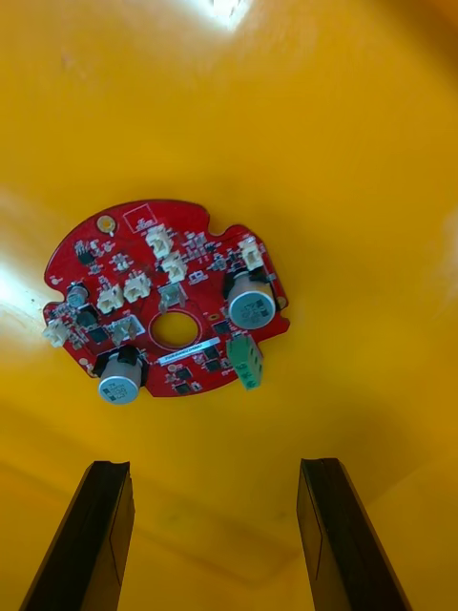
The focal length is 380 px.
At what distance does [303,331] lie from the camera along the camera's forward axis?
157 mm

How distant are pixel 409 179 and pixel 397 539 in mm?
171

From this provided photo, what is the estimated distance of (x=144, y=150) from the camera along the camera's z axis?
0.129 meters

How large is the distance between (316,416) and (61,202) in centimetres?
14.4

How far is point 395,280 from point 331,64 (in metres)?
0.080

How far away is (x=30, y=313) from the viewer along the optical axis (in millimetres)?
158

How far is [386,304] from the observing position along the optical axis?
0.150 metres

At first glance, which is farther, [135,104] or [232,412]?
[232,412]

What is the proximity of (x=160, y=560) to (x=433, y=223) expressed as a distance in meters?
0.230

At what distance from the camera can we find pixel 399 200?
13.3 centimetres

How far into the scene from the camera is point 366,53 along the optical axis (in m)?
0.115

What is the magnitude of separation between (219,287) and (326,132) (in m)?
0.065

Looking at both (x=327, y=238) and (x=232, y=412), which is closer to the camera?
(x=327, y=238)

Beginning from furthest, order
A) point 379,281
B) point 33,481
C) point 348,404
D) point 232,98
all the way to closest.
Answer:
point 33,481 > point 348,404 > point 379,281 > point 232,98

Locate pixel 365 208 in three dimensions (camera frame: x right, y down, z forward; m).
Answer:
(0.053, -0.032, 0.135)

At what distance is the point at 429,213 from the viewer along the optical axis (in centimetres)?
13.5

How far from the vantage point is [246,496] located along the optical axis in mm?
201

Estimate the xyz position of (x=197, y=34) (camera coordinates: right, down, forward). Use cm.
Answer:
(-0.7, -8.1, 11.4)

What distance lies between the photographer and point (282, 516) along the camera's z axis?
0.680 ft

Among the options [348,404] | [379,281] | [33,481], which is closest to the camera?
[379,281]

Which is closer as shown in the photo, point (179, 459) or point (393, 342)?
point (393, 342)

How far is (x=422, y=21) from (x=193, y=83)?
71 mm

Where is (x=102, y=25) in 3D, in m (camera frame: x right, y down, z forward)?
(-0.036, -0.084, 0.114)
